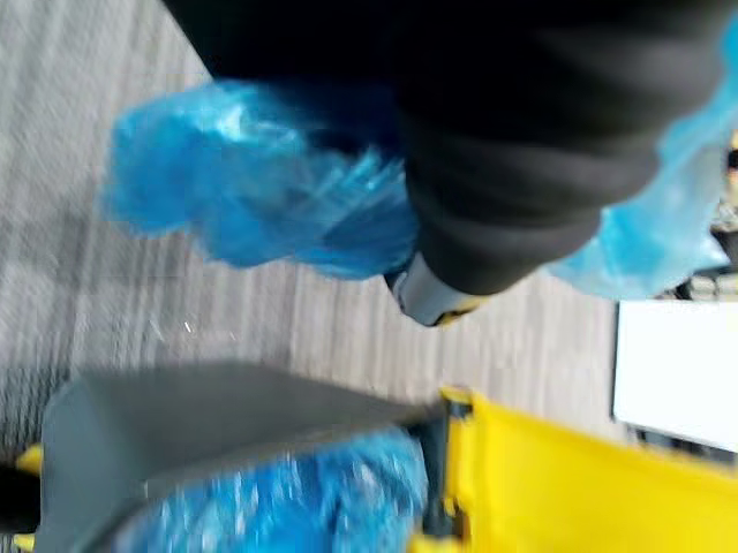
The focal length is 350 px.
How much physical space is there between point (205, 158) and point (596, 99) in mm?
83

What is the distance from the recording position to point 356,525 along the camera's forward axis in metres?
0.319

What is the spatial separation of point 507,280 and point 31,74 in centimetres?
59.2

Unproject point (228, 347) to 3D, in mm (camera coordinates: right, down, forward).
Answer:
(-242, 99, 552)

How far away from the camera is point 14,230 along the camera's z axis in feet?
1.276

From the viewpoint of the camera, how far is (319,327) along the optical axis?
67.5 centimetres

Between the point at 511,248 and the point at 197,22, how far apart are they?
0.083 meters

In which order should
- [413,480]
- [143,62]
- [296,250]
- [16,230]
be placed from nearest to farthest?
[296,250] < [413,480] < [16,230] < [143,62]

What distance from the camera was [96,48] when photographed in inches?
17.29

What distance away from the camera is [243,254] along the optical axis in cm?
11.3

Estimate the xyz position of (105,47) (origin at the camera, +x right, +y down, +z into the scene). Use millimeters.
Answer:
(-355, -303, 445)

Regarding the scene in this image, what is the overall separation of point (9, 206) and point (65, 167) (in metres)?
0.073

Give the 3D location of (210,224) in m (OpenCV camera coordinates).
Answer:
(-0.051, -0.018, 0.105)

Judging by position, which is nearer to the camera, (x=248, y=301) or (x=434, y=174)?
(x=434, y=174)

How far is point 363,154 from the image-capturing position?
83 mm

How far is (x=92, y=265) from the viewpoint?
0.438m

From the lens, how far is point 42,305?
404mm

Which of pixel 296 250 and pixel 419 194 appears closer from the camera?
pixel 419 194

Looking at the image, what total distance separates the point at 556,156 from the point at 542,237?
0.016m

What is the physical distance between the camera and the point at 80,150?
430 millimetres

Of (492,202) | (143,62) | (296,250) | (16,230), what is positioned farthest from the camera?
(143,62)

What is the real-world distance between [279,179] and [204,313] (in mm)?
507

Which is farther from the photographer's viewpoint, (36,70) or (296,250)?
(36,70)
